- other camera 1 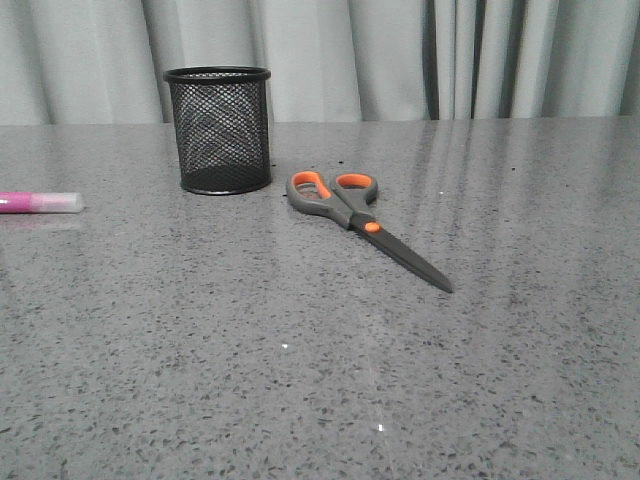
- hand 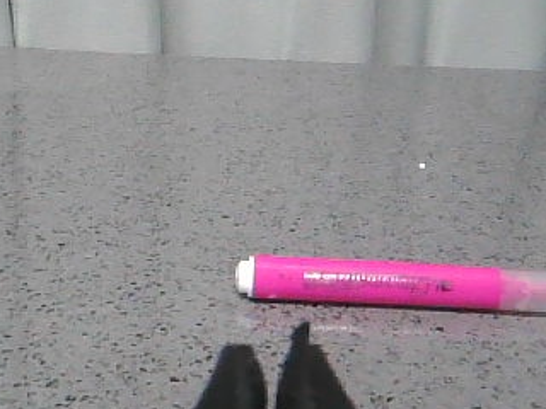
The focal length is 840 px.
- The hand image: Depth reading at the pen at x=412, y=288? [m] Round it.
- 0.31m.
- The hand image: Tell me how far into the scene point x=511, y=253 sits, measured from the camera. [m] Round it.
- 0.36m.
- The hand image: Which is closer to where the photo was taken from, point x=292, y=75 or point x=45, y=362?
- Point x=45, y=362.
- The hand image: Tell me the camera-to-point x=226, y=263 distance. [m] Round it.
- 0.34m.
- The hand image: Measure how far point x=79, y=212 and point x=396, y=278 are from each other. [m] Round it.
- 0.15m.
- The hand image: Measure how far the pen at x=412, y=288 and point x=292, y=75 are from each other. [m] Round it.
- 0.30m.
